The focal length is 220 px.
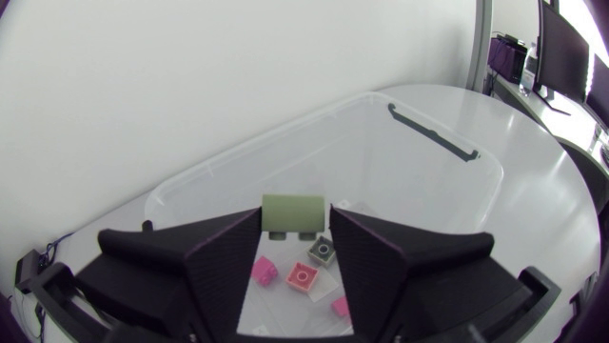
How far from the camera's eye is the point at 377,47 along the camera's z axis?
1.867 ft

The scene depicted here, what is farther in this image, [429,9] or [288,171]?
[429,9]

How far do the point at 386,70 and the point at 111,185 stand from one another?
33.98 inches

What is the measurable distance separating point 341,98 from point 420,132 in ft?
1.36

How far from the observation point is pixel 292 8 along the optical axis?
39.2cm

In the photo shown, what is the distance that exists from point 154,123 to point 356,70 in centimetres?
54.0

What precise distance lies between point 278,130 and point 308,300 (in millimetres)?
212

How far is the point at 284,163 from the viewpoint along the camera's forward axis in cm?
22.4

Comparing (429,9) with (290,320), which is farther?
(429,9)

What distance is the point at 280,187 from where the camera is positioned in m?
0.23

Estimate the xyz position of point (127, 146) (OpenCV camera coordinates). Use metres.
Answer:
(-0.355, -0.019, 0.356)

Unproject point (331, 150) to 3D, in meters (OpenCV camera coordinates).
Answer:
(0.042, -0.006, 0.251)

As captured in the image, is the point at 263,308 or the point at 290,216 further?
the point at 263,308

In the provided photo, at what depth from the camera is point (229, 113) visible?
1.496 ft

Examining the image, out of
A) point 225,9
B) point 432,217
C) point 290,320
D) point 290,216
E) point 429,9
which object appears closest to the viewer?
point 290,216

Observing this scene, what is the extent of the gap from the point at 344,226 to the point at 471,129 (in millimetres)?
585

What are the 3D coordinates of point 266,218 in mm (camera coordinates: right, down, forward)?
(-14, 30, 100)

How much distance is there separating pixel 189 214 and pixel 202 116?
0.961 feet

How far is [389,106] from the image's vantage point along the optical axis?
23.4cm

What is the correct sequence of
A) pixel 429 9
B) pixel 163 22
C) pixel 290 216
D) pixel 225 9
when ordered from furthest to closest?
pixel 429 9
pixel 225 9
pixel 163 22
pixel 290 216

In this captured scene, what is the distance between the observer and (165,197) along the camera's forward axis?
0.17 metres

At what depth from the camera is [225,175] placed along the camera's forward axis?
194 millimetres

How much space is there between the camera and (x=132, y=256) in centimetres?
3.9
